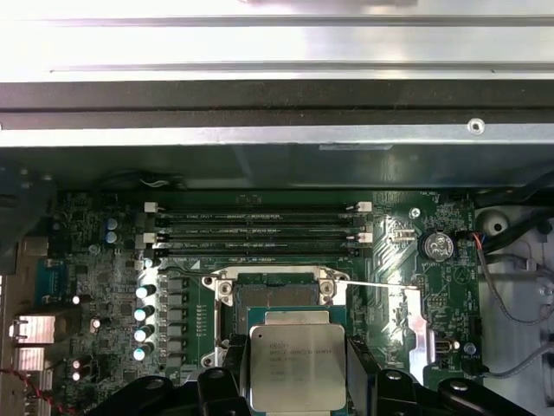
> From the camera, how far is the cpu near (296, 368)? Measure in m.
Approximately 0.144 m.
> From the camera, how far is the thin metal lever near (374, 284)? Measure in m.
Approximately 0.236 m.
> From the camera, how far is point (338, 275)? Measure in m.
Approximately 0.239 m.
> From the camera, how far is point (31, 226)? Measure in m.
Approximately 0.197 m.
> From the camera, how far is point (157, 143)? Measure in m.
Approximately 0.096 m.
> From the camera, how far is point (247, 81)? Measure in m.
Approximately 0.096 m.
